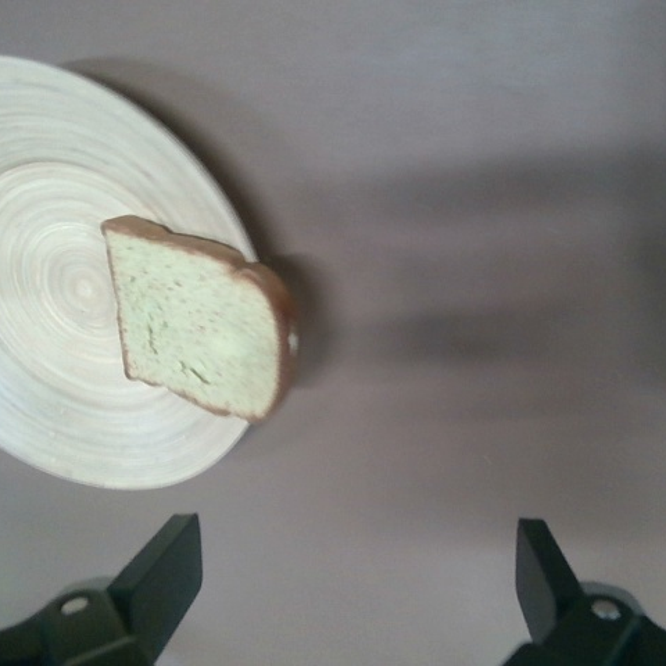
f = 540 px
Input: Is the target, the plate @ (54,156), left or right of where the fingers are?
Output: left
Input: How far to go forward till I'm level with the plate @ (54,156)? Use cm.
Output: 20.1 centimeters
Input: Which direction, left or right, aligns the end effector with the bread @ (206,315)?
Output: left
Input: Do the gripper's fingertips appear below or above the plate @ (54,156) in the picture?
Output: below
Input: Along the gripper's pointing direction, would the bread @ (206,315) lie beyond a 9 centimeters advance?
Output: yes
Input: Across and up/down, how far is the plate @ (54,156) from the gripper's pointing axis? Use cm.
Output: 21.0 centimeters to the left; 15.3 centimeters up
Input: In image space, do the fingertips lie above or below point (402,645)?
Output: above
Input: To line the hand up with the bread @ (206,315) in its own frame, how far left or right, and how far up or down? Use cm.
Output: 10.5 centimeters to the left; 5.2 centimeters up
